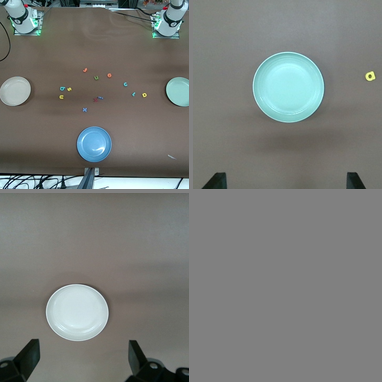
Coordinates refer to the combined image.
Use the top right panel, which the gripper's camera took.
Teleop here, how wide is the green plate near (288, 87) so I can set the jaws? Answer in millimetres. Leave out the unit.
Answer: 199
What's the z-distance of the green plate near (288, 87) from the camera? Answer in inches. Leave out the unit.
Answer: 23.1
